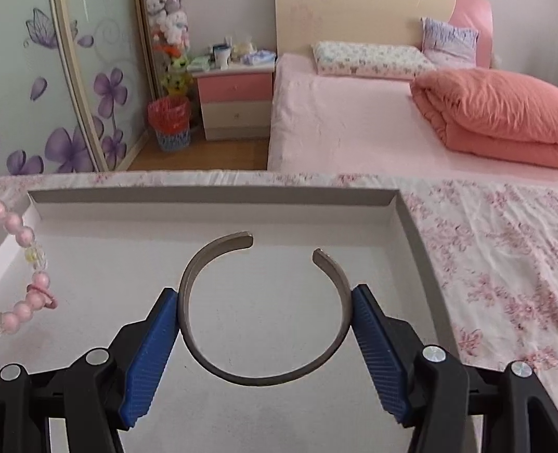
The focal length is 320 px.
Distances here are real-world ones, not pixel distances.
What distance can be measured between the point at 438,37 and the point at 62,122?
2.09 meters

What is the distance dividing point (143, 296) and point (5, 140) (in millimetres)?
1126

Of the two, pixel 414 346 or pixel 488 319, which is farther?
pixel 488 319

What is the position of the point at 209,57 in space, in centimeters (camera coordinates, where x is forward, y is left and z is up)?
(172.3, 41.4, 102.3)

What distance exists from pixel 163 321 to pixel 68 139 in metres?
1.48

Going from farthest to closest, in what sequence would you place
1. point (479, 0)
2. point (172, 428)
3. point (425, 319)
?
point (479, 0), point (425, 319), point (172, 428)

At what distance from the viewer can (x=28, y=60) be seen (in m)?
0.83

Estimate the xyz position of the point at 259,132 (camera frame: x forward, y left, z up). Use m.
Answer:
(1.857, 0.116, 0.558)

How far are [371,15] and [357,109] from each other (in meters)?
0.96

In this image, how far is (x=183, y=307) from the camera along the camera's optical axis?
11.3 centimetres

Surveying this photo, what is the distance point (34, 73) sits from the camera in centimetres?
88.8

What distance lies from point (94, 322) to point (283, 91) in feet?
4.41

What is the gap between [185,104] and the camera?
66.68 inches

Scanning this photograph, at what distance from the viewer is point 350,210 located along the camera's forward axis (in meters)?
0.23

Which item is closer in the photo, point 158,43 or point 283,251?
point 283,251

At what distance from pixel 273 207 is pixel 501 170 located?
0.98 m

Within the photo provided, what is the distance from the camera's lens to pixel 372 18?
1600 mm

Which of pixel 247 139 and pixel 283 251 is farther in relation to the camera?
pixel 247 139

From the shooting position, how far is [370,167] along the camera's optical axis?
0.87m

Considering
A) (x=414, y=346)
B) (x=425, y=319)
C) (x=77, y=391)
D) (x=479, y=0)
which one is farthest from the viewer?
(x=479, y=0)

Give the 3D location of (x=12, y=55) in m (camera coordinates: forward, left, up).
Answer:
(0.736, 0.973, 0.614)

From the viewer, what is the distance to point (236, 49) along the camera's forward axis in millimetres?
1708

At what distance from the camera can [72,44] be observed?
1.03 m
